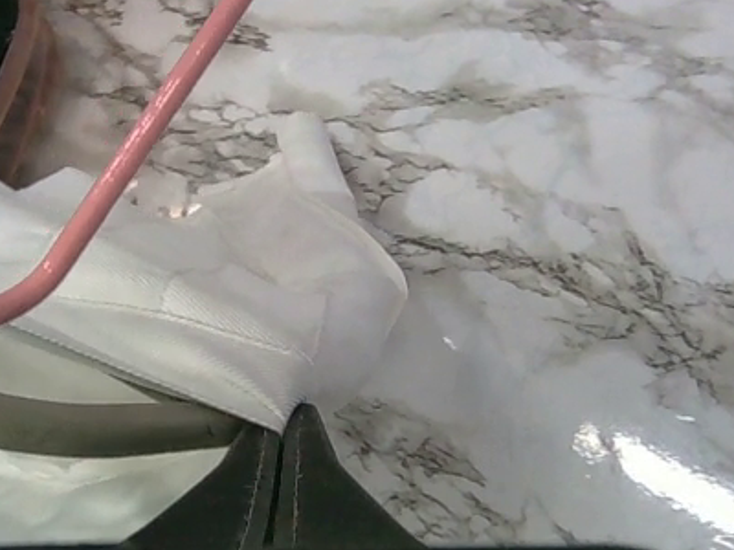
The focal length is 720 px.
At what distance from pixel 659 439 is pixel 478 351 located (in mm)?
101

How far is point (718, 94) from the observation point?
411 mm

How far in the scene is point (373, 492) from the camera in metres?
0.391

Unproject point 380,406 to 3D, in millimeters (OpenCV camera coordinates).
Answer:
(7, 74, 403)

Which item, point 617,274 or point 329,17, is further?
point 329,17

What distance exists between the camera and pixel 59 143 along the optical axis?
0.505 m

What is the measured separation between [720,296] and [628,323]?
0.154 ft

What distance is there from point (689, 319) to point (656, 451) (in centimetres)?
7.0

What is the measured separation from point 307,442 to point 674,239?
33.2cm

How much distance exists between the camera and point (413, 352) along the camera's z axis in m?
0.408

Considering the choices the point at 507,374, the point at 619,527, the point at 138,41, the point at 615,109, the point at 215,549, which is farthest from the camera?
the point at 138,41

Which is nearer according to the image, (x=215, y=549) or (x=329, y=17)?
(x=215, y=549)

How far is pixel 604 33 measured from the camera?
0.436 metres

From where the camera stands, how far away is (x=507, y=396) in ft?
1.280

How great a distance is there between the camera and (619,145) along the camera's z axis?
1.362 ft

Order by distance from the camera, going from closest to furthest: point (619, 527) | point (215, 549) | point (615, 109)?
point (215, 549), point (619, 527), point (615, 109)

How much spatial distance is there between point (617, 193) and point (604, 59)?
0.082 metres

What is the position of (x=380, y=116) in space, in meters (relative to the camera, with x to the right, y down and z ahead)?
(0.008, -0.097, 0.453)

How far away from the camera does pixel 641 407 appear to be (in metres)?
0.374

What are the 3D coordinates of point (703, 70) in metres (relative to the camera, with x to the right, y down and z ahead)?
(0.185, -0.112, 0.417)

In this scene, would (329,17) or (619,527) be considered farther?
(329,17)

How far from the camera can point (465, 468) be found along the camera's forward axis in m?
0.384

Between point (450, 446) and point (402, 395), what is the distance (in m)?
0.038
